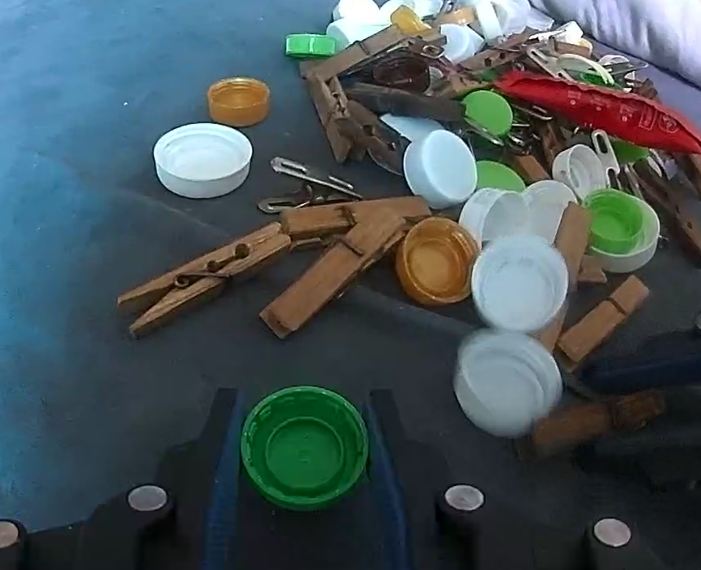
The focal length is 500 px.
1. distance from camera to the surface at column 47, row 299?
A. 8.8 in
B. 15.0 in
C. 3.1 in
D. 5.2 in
D
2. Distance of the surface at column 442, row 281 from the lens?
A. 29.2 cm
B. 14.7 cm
B
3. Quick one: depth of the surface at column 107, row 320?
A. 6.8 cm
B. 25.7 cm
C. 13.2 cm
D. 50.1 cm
C
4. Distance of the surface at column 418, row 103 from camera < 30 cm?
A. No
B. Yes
B
